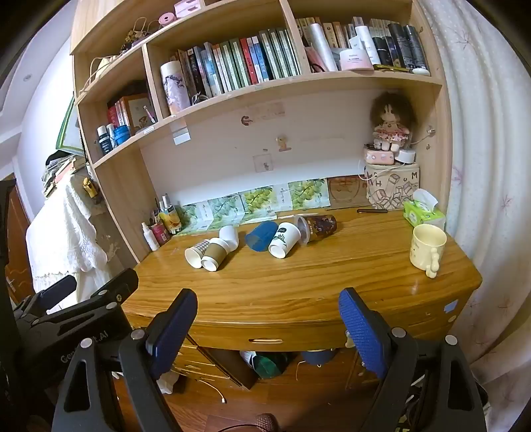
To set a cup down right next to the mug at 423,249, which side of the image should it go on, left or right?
right

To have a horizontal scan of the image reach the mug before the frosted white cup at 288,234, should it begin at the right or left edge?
right

